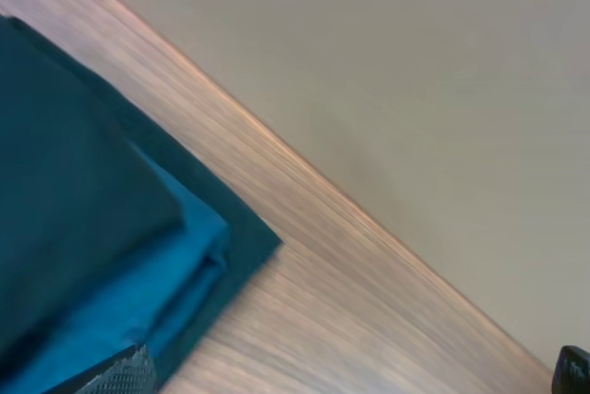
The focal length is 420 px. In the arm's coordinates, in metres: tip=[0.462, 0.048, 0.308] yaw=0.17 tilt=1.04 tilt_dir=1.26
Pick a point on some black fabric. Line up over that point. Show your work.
Black fabric: pixel (60, 200)
Going straight down, the gripper lands at: (104, 385)
Offset right in the picture: about -0.064 m
Offset up in the picture: about 0.087 m
Picture right, in the arm's axes = (cos(yaw), sin(yaw)) = (cos(0.17), sin(0.17)) = (0.986, 0.169)
Picture up, in the arm's axes = (-sin(yaw), cos(yaw)) = (-0.169, 0.986)
Move = offset right * picture right + offset up * picture up = -0.064 * (0.986, 0.169) + 0.087 * (-0.169, 0.986) = (-0.078, 0.075) m
Goal = tip + move = (0.462, 0.048) + (-0.078, 0.075) = (0.384, 0.123) m
Length of the move = sqrt((-0.078)^2 + 0.075^2) = 0.108 m
Already lined up (within 0.02 m)? 0.108 >= 0.02, so no
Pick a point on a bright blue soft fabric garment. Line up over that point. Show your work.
Bright blue soft fabric garment: pixel (136, 310)
Going straight down, the gripper lands at: (104, 385)
Offset right in the picture: about -0.010 m, ignoring height (the point only appears right of the landing spot because of the viewpoint)
Offset up in the picture: about 0.042 m
Picture right, in the arm's axes = (cos(yaw), sin(yaw)) = (cos(0.17), sin(0.17)) = (0.986, 0.169)
Picture up, in the arm's axes = (-sin(yaw), cos(yaw)) = (-0.169, 0.986)
Move = offset right * picture right + offset up * picture up = -0.010 * (0.986, 0.169) + 0.042 * (-0.169, 0.986) = (-0.017, 0.040) m
Goal = tip + move = (0.462, 0.048) + (-0.017, 0.040) = (0.445, 0.088) m
Length of the move = sqrt((-0.017)^2 + 0.040^2) = 0.043 m
Already lined up (within 0.02 m)? 0.043 >= 0.02, so no
